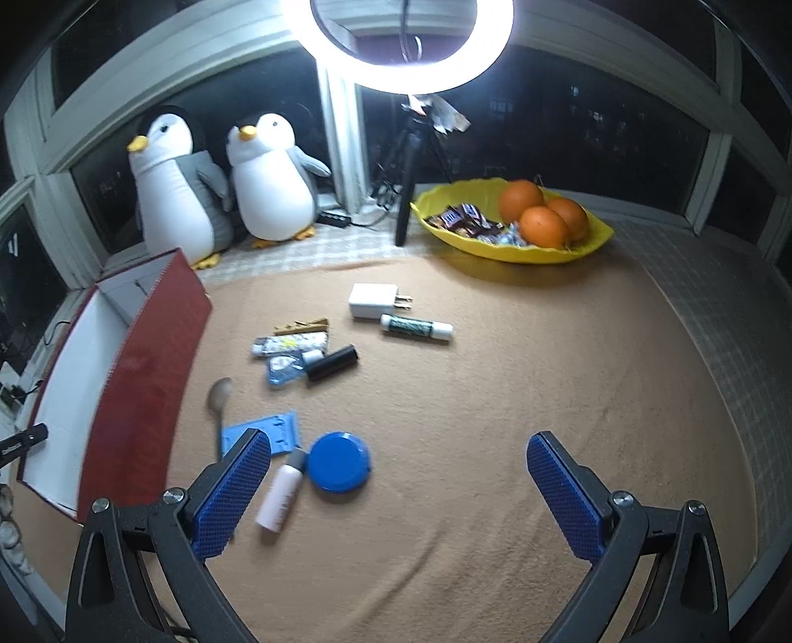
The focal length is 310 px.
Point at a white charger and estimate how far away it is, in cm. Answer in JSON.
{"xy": [370, 300], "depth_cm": 31.6}
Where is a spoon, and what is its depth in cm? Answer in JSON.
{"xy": [218, 396], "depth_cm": 26.6}
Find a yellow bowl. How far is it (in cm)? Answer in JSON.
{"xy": [482, 193], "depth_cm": 44.9}
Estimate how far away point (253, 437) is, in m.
0.10
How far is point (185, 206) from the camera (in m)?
0.35
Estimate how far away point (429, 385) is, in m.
0.28
